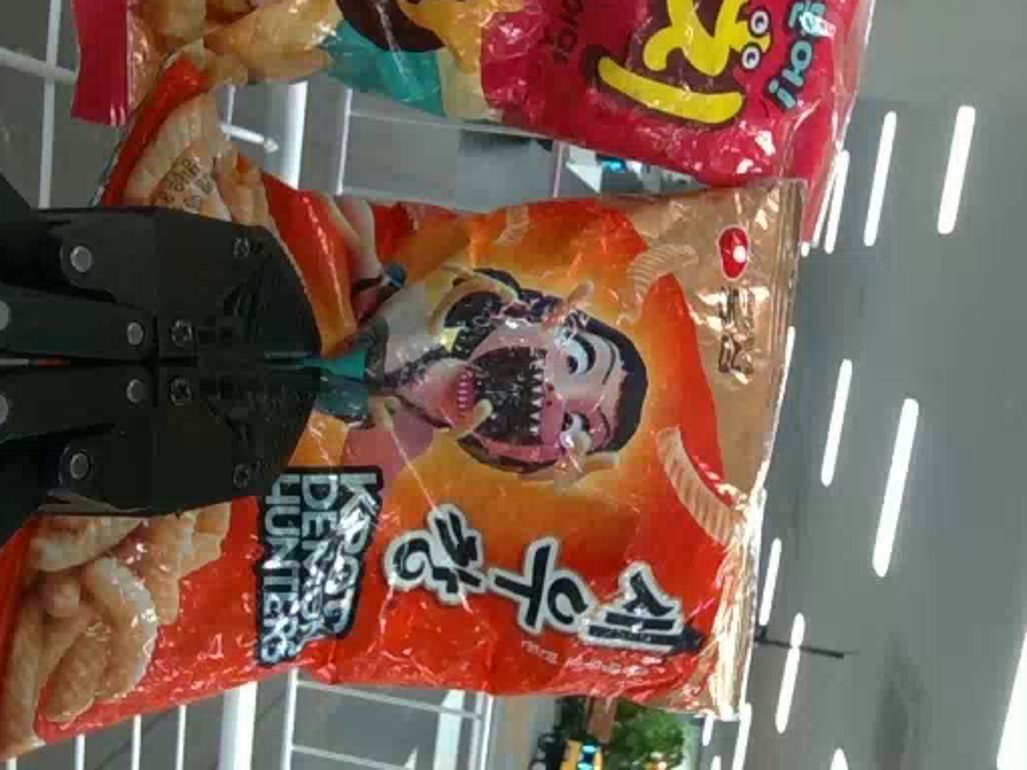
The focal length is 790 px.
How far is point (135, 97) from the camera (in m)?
0.190
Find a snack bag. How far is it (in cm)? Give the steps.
Pixel: (677, 25)
Opposite edges: (81, 35), (864, 35)
Apparent size = 864 - 81 = 783 px
True size ~ 21.1 cm
Depth = focal length * true size / apparent size = 790 * 21.1 / 783 = 21.3 cm
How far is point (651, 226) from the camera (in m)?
0.210
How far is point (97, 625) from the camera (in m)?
0.176
